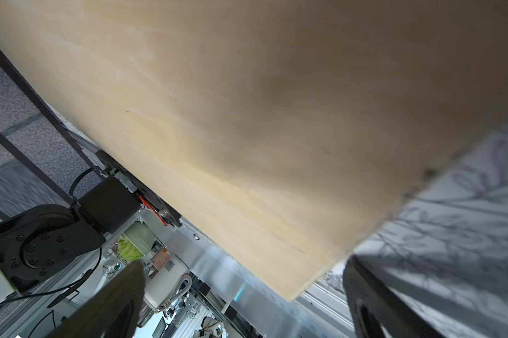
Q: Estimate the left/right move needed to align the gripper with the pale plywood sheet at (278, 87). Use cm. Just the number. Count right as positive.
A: +0.9
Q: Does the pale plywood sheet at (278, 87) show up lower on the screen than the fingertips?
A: no
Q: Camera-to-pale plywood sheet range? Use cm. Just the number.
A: 5.9
